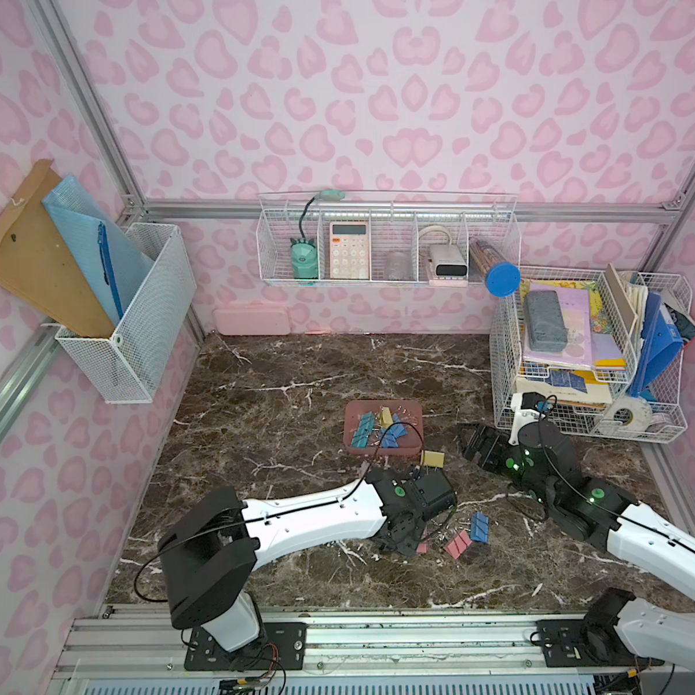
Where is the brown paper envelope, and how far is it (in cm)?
(26, 249), 67.9 cm
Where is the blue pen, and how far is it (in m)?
(103, 241), 0.657 m
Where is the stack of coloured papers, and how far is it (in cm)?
(566, 321), 94.8 cm
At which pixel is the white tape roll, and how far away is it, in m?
(630, 414), 0.983 m
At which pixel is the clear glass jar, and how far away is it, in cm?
(398, 266), 97.1 cm
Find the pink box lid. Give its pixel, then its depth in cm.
(237, 317), 119.7 cm
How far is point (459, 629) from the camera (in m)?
0.774
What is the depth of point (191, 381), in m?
1.136
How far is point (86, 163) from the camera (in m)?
0.823
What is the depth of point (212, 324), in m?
1.231
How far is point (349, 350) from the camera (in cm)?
120.2
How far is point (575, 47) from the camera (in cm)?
76.3
